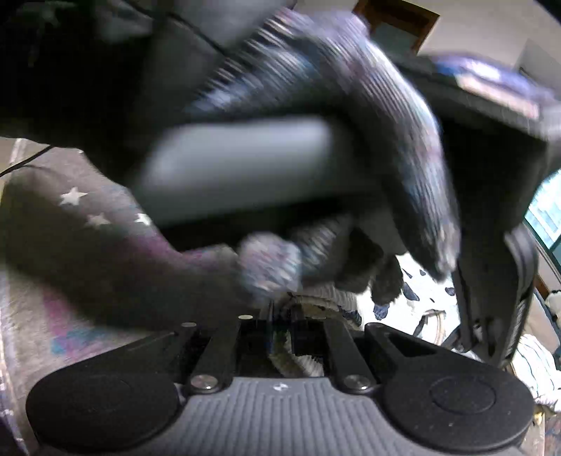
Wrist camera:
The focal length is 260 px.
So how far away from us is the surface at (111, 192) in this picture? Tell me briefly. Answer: Approximately 20.3cm.
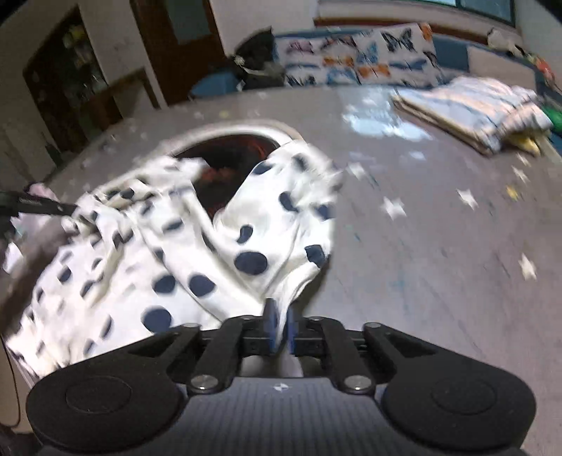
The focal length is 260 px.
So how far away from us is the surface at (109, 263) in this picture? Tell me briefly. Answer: Approximately 18.5cm.
